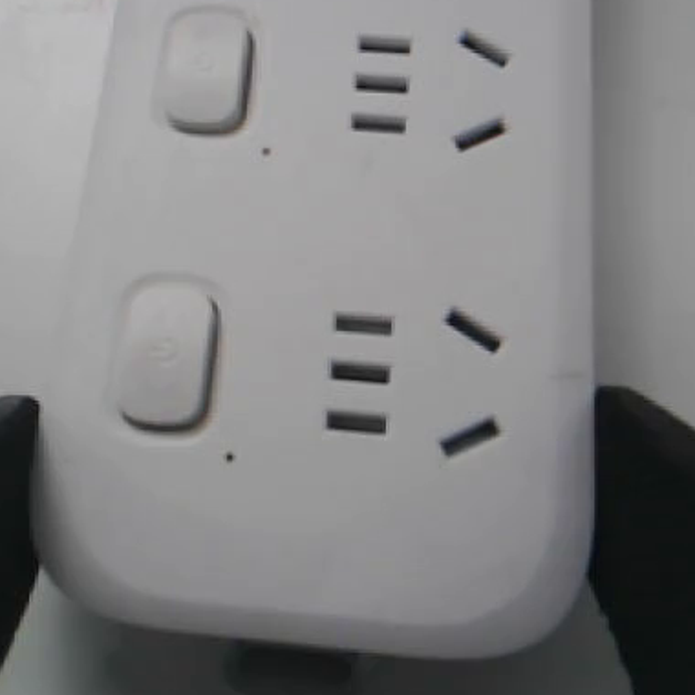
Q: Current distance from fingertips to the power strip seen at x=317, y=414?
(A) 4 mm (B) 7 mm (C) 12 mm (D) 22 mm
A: D
